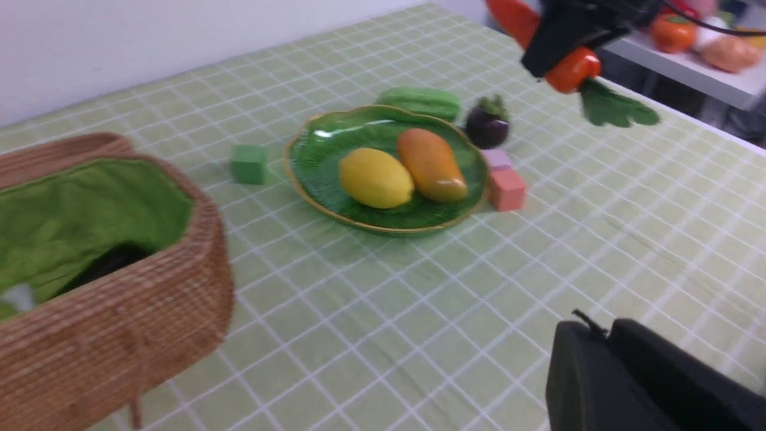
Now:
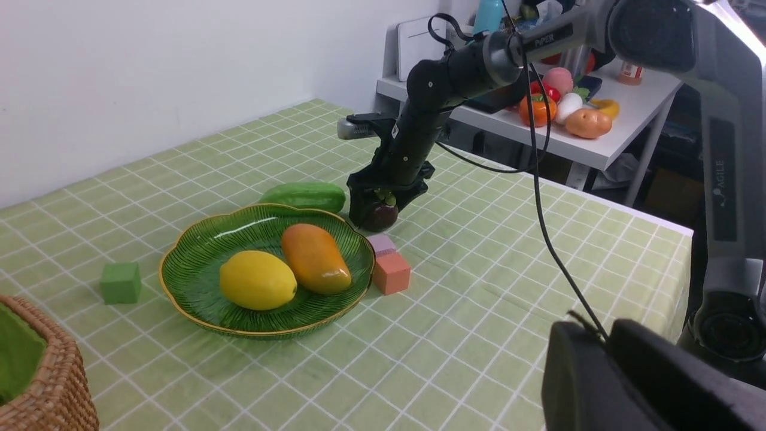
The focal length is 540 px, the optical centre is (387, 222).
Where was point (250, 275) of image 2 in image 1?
[368, 171]
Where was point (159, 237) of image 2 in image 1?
[281, 128]
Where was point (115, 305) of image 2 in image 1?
[243, 184]
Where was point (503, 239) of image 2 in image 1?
[627, 170]
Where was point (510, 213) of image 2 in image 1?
[637, 144]
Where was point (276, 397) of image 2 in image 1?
[389, 291]
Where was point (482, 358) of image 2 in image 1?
[598, 289]
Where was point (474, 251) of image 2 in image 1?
[595, 180]
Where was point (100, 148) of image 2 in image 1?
[226, 34]
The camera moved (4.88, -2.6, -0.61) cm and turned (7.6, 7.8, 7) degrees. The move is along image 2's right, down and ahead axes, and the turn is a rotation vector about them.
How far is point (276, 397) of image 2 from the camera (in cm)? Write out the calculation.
Match in image 1: (389, 291)
Lens distortion: small
Corrected for the turn = (389, 291) rotated by (-7.6, -7.8, -7) degrees = (327, 370)
Parallax in x = 327 - 276 = 51 px
Pixels from centre = 327 - 387 = -60 px
Depth = (focal length · move right - pixels from centre · move ahead) / parallax = (540 · 4.88 - (-60) · (-0.61)) / 51 = (2635.2 - 36.6) / 51 = 2598.6 / 51 = 51.0 cm
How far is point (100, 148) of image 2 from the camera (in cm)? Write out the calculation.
Match in image 1: (226, 34)
Lens distortion: small
Corrected for the turn = (226, 34) rotated by (-7.6, -7.8, -7) degrees = (131, 129)
Parallax in x = 131 - 100 = 31 px
Pixels from centre = 131 - 387 = -256 px
Depth = (focal length · move right - pixels from centre · move ahead) / parallax = (540 · 4.88 - (-256) · (-0.61)) / 31 = (2635.2 - 156.16) / 31 = 2479.04 / 31 = 80.0 cm
